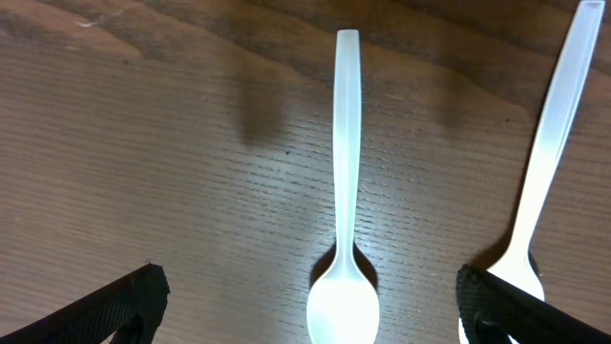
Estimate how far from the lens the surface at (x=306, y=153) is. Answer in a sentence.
The camera depth at the surface at (x=306, y=153) is 13.9 centimetres.
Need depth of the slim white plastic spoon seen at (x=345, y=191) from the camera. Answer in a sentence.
The z-distance from the camera to the slim white plastic spoon seen at (x=345, y=191) is 14.4 centimetres.
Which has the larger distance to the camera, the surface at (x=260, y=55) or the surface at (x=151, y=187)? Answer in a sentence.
Of the surface at (x=260, y=55) and the surface at (x=151, y=187), the camera is farther from the surface at (x=151, y=187).
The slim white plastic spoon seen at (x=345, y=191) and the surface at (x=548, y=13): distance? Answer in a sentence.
The segment joining the slim white plastic spoon seen at (x=345, y=191) and the surface at (x=548, y=13) has a length of 10.0 centimetres.
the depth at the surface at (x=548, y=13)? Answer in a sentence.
In this image, the depth of the surface at (x=548, y=13) is roughly 10.9 centimetres.
